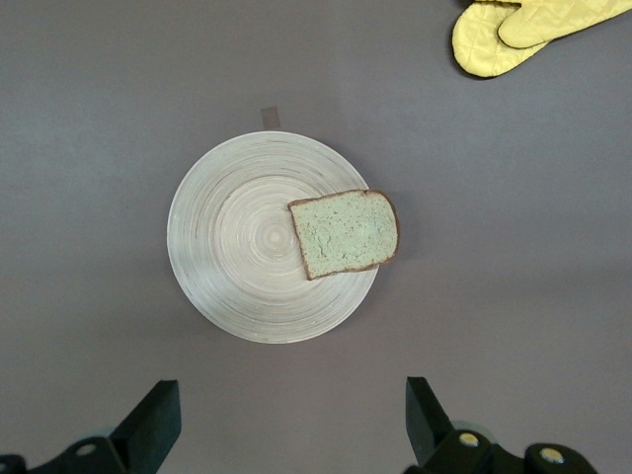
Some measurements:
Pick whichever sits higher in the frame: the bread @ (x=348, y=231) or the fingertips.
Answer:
the bread @ (x=348, y=231)
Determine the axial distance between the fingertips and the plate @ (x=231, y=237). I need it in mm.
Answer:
402 millimetres
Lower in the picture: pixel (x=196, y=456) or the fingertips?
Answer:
pixel (x=196, y=456)
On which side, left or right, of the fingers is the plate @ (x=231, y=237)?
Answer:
left
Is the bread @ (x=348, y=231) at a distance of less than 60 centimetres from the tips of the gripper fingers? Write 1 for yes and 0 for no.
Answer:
1
